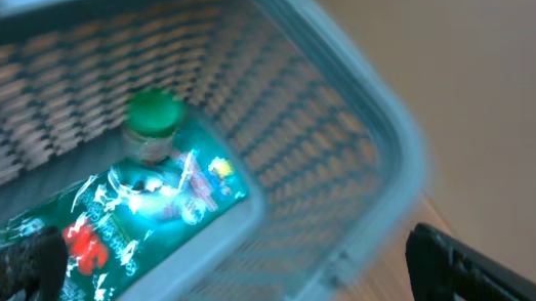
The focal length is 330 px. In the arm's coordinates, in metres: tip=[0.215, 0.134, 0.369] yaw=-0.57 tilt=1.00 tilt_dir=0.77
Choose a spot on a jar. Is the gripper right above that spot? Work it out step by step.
Jar: pixel (154, 110)
Going straight down, the gripper lands at: (135, 291)
Gap right in the picture ≈ -0.016 m (measured in the arm's xy plane; from this camera angle, the point appears right of the landing spot)
Gap up in the picture ≈ 0.182 m
Picture right, in the arm's axes = (cos(yaw), sin(yaw)) = (cos(-0.57), sin(-0.57)) = (0.842, -0.540)
Picture up, in the arm's axes = (-sin(yaw), cos(yaw)) = (0.540, 0.842)
Move = gap right × picture right + gap up × picture up = -0.016 × (0.842, -0.540) + 0.182 × (0.540, 0.842) = (0.085, 0.162) m
New position = tip + move = (0.215, 0.134) + (0.085, 0.162) = (0.300, 0.296) m
Distance to move = √(0.085² + 0.162²) = 0.183 m
Lined up (within 0.02 m)? 0.183 ≥ 0.02, so no
